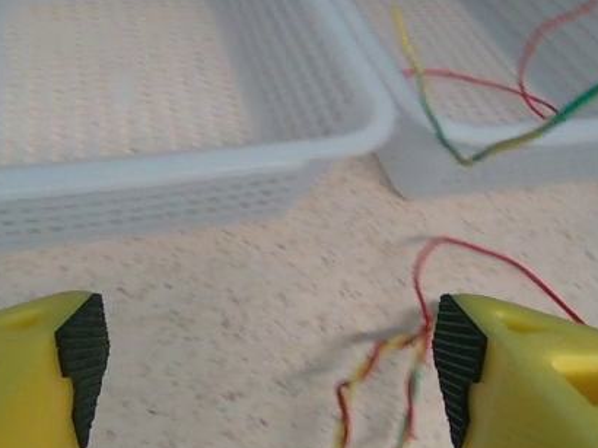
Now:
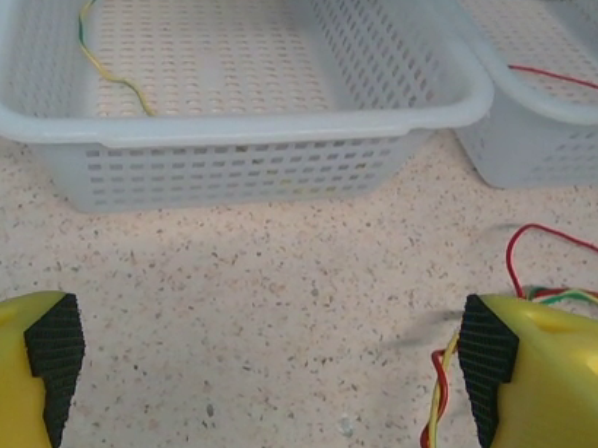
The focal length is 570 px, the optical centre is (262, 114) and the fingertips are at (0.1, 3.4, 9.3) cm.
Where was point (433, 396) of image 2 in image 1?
[340, 428]
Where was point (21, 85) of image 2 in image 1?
out of view
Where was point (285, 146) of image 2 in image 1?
[184, 185]
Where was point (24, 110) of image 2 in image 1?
out of view
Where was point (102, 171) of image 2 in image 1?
out of view
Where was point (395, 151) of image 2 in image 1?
[301, 176]
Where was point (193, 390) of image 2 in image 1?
[95, 441]
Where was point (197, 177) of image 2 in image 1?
[98, 215]
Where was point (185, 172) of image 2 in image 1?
[84, 213]
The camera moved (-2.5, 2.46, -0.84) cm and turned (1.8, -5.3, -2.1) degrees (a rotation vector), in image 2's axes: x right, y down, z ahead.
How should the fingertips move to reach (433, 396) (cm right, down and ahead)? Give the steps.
Same point in image 1: (340, 428)
Lens distortion: small
Corrected for the turn = (340, 428) rotated by (-1.8, 5.3, 2.1) degrees = (384, 461)
Disparity in y = 461 - 396 = 65 px
Pixels from centre = 461 - 114 = 347 px
Depth = (focal length * move down - pixels from centre * move ahead) / disparity = (570 * 2.46 - 347 * (-0.84)) / 65 = (1402.2 - (-291.48)) / 65 = 1693.68 / 65 = 26.1 cm
Right of the camera ≈ 7.9 cm
Down from the camera ≈ 13.1 cm
From the fingertips = (right, down, depth) - fingertips = (7.9, 13.1, 26.1) - (0.1, 3.4, 9.3) = (7.8, 9.7, 16.8) cm
Is that point where the fingertips would close? no
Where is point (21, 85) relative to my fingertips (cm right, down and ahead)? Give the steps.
Same point in image 1: out of view, so can't triangulate
Depth by eye ≈ 28.9 cm
Right of the camera = (x - centre x) * depth / focal length = (21 - 262) * 28.9 / 570 = -12.2 cm
Down from the camera = (y - centre y) * depth / focal length = (85 - 114) * 28.9 / 570 = -1.5 cm
From the fingertips = (right, down, depth) - fingertips = (-12.2, -1.5, 28.9) - (0.1, 3.4, 9.3) = (-12.3, -4.9, 19.6) cm
Is that point where the fingertips would close? no
